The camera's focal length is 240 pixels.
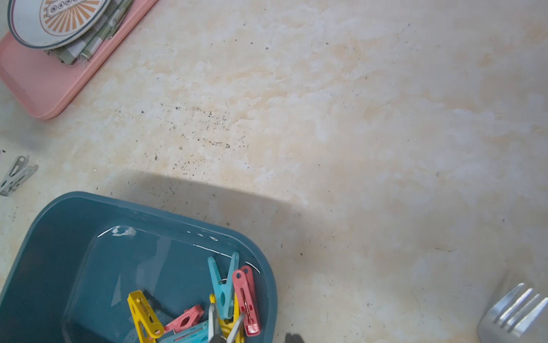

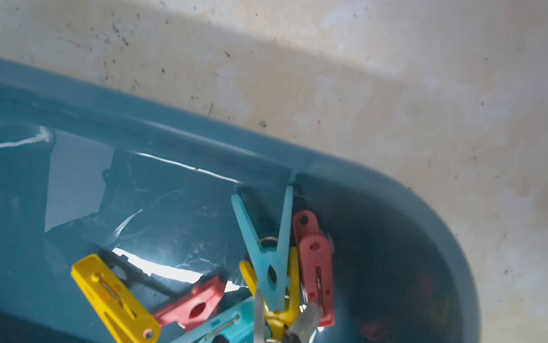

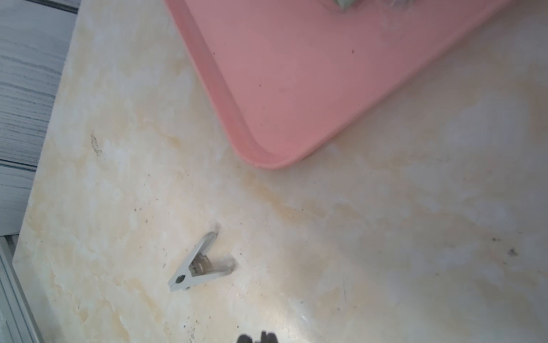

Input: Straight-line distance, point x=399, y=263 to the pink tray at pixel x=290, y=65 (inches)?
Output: 4.8 inches
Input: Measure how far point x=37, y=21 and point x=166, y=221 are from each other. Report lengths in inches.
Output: 13.8 inches
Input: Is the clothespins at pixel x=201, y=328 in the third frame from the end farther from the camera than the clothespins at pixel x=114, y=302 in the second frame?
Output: Yes
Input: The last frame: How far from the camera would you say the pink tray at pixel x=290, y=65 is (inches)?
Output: 6.3 inches
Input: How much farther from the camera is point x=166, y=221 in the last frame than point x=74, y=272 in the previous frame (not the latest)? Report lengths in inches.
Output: 3.6 inches
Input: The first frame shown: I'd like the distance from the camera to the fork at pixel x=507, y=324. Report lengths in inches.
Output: 7.0 inches
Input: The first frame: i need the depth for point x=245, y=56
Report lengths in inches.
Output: 12.3 inches
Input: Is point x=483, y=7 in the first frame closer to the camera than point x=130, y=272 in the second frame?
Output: No
